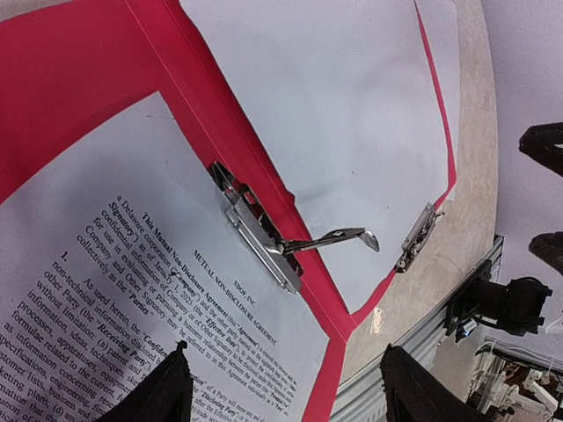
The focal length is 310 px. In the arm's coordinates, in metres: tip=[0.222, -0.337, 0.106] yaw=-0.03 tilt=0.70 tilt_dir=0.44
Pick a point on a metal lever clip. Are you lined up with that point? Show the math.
Metal lever clip: pixel (256, 234)
Going straight down, the gripper lands at: (213, 306)
Error right in the image ≈ 0.037 m
Error up in the image ≈ 0.026 m
Image right, in the arm's axes = (cos(yaw), sin(yaw)) = (cos(-0.03), sin(-0.03)) = (1.000, -0.030)
Image up, in the arm's axes = (-sin(yaw), cos(yaw)) = (0.030, 1.000)
Move = error right · image right + error up · image up = 0.037 · (1.000, -0.030) + 0.026 · (0.030, 1.000) = (0.038, 0.025) m
Goal = tip + move = (0.222, -0.337) + (0.038, 0.025) = (0.260, -0.312) m
Distance to move = √(0.038² + 0.025²) = 0.045 m
Lined up (within 0.02 m)? 0.045 ≥ 0.02, so no
